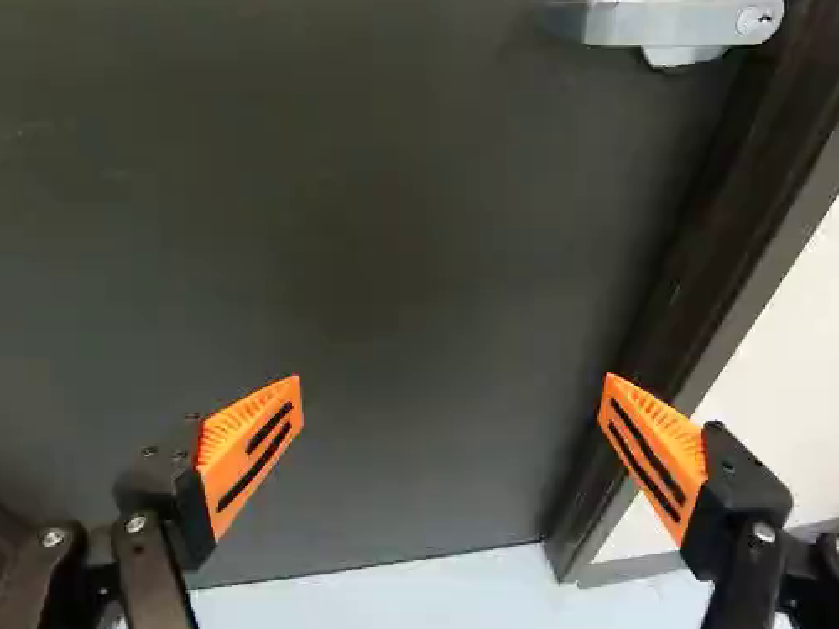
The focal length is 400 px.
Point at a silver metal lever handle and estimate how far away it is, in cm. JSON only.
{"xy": [703, 19], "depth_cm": 23.1}
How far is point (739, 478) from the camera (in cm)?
11.6
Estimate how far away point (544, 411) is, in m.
0.58
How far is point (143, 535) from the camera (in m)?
0.10
